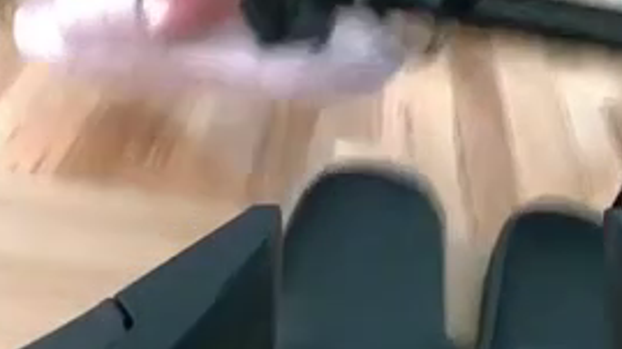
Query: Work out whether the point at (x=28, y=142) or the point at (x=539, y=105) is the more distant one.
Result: The point at (x=539, y=105)
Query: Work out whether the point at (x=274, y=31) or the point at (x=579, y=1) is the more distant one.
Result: The point at (x=579, y=1)
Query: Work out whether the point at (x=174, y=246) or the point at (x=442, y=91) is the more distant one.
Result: The point at (x=442, y=91)
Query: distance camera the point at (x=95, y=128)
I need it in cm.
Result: 51.3cm
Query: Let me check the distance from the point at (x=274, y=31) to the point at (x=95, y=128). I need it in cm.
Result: 17.8cm
